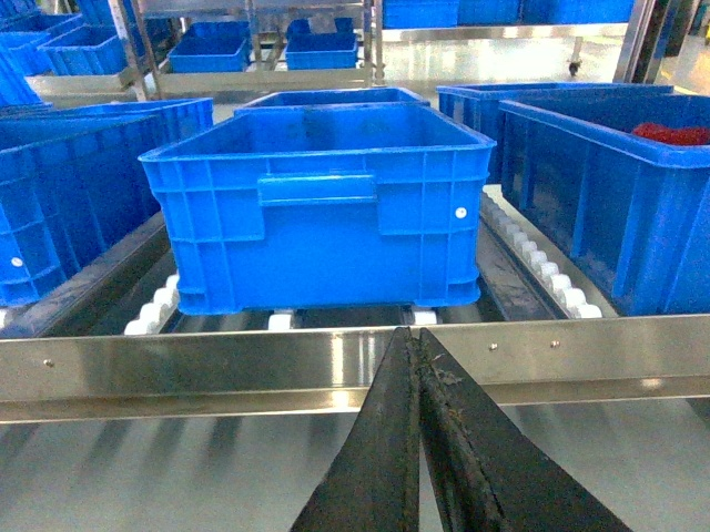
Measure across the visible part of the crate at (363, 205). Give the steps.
Real size: about 28.9 cm
Edges: (164, 213), (478, 202)
Size in the image = sqrt((478 - 164)^2 + (213 - 202)^2) = 314 px
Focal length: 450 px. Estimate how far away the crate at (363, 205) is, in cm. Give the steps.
Distance = focal length * real size / size in the image = 450 * 28.9 / 314 = 41.4 cm
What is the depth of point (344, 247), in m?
0.425
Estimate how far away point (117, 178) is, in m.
0.628
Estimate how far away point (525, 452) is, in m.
0.065
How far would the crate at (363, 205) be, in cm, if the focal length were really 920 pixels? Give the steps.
Distance = focal length * real size / size in the image = 920 * 28.9 / 314 = 84.7 cm
